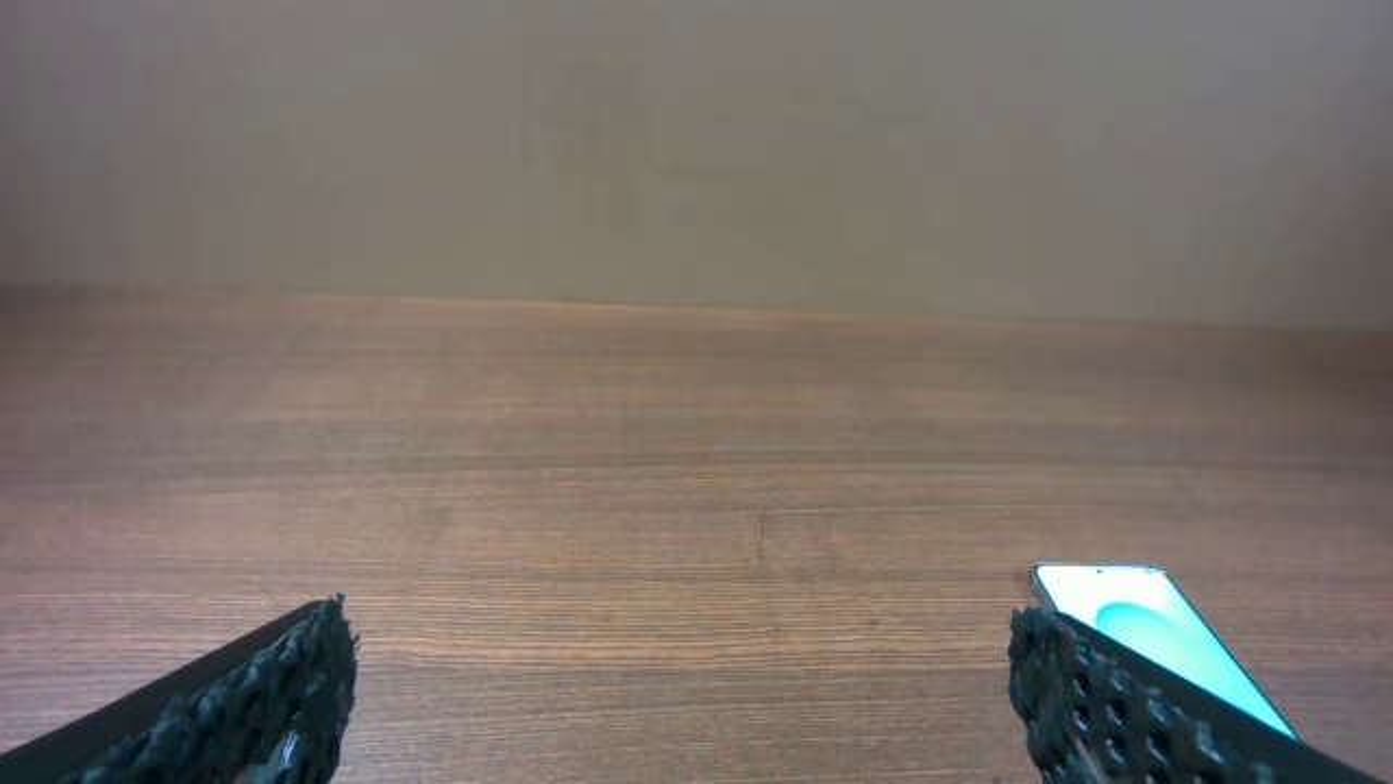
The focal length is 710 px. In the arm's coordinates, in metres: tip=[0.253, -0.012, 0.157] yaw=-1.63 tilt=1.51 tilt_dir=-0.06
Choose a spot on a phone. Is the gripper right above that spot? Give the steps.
Phone: at (1119, 597)
Spot straight below the gripper: below the image
Error right in the image ≈ 0.217 m
Error up in the image ≈ 0.185 m
Image right, in the arm's axes = (cos(yaw), sin(yaw)) = (cos(-1.63), sin(-1.63)) = (-0.059, -0.998)
Image up, in the arm's axes = (-sin(yaw), cos(yaw)) = (0.998, -0.059)
Move = error right × image right + error up × image up = 0.217 × (-0.059, -0.998) + 0.185 × (0.998, -0.059) = (0.172, -0.227) m
New position = tip + move = (0.253, -0.012) + (0.172, -0.227) = (0.425, -0.239) m
Length of the move = √(0.172² + (-0.227)²) = 0.285 m
Lined up (within 0.02 m)? 0.285 ≥ 0.02, so no
